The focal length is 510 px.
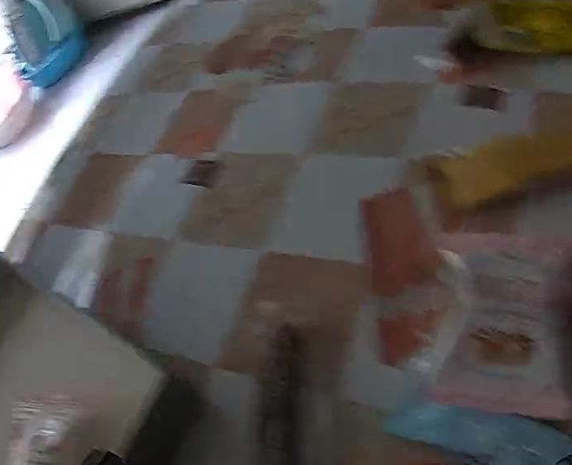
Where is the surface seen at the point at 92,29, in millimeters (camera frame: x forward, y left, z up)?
(2140, 924, 980)

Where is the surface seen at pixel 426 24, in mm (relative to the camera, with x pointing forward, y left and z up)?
(335, -97, 154)

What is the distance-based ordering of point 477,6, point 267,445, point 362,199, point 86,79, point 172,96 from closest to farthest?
point 267,445
point 362,199
point 477,6
point 172,96
point 86,79

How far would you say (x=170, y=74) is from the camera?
412 millimetres

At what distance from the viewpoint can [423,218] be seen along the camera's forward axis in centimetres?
24.4

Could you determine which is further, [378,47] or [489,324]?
[378,47]

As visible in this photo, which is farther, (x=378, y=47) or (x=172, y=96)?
(x=172, y=96)

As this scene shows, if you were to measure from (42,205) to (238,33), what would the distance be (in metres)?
0.217

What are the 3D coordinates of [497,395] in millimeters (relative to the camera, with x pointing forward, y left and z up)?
(169, -79, -59)

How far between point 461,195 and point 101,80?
1.808m

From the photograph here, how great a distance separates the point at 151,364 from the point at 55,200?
0.717 feet

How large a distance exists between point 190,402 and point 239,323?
4.6cm

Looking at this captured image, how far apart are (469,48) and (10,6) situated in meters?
2.193

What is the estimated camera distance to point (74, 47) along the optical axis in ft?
6.368

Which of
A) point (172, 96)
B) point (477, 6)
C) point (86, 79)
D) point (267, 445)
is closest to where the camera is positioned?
point (267, 445)

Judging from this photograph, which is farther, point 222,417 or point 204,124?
point 204,124

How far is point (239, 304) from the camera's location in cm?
25.7

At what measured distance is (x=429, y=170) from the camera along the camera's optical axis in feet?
0.851

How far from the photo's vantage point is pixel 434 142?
269 millimetres

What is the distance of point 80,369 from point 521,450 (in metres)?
0.217

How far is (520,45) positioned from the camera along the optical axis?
0.280 meters

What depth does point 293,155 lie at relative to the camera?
302 mm

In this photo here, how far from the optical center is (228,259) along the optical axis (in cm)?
27.5
